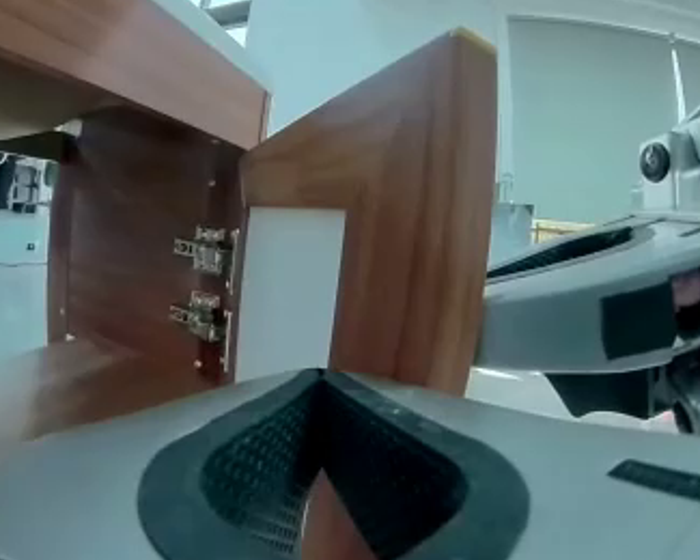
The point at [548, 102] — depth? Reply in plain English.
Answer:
The point at [548, 102] lies at roughly 99.2 in from the camera.
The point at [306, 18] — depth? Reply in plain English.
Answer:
The point at [306, 18] lies at roughly 104.2 in from the camera.
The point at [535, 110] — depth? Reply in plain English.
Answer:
The point at [535, 110] lies at roughly 100.8 in from the camera.
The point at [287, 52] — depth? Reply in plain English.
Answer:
The point at [287, 52] lies at roughly 108.5 in from the camera.
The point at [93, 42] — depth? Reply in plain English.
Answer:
The point at [93, 42] lies at roughly 5.0 in from the camera.
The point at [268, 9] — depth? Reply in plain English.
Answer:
The point at [268, 9] lies at roughly 106.4 in from the camera.
